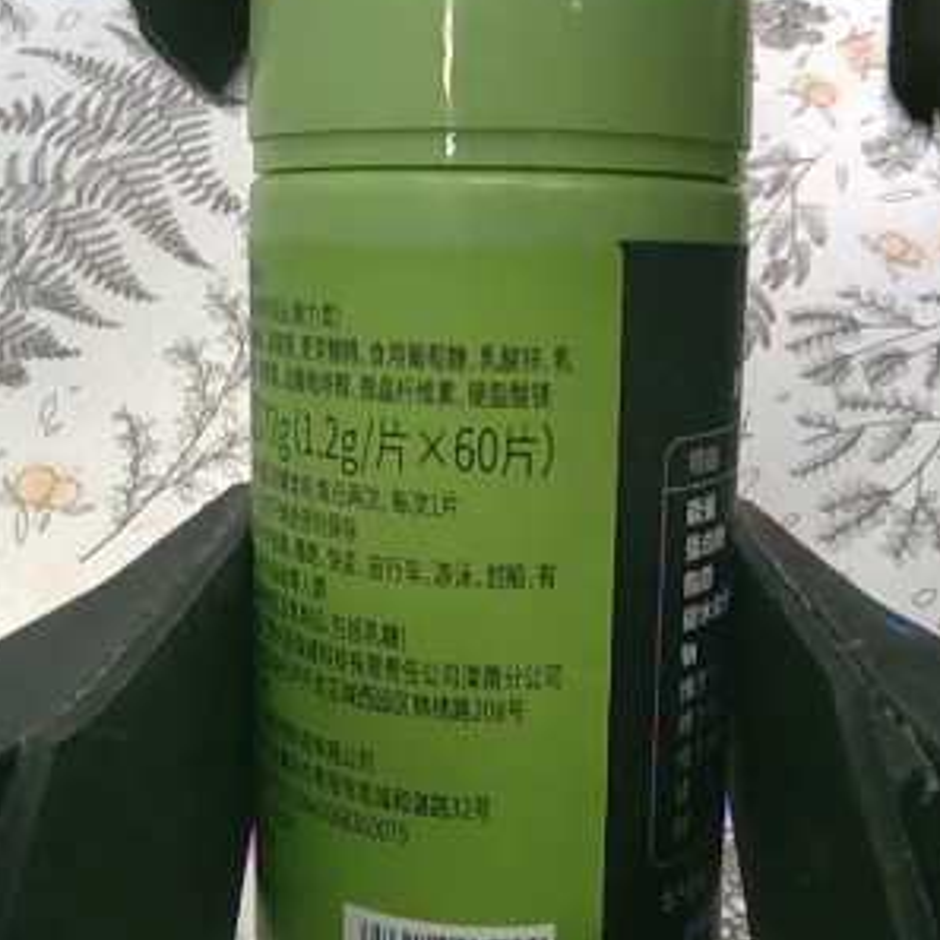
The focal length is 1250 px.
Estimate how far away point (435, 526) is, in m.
0.103
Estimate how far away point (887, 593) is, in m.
0.302
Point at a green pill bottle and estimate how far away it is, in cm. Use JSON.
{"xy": [501, 131], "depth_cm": 10.0}
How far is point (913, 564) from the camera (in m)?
0.307
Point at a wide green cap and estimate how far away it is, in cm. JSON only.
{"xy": [457, 45], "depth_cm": 10.0}
